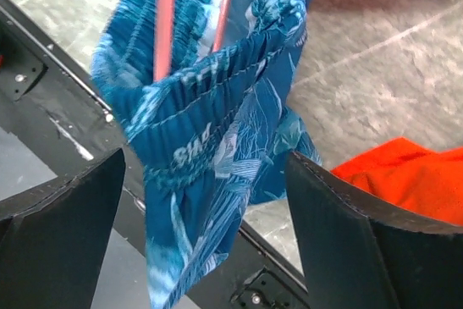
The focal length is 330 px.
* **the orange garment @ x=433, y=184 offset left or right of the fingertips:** 205 mm right
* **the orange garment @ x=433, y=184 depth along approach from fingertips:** 64 mm
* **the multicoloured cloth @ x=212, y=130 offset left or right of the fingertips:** 5 mm right
